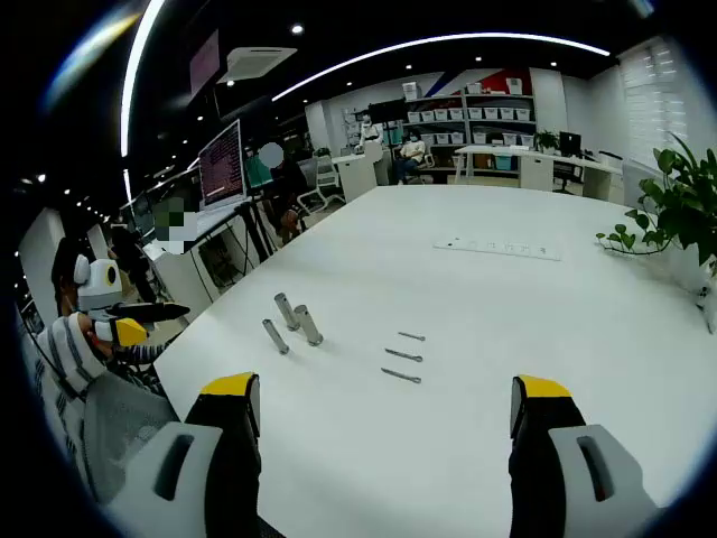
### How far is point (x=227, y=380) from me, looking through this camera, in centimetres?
That's 8.6 cm.

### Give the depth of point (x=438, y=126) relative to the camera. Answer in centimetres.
The depth is 452.4 cm.

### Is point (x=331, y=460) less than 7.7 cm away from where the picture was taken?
no

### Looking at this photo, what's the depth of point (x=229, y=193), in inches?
Estimated at 23.4 in.

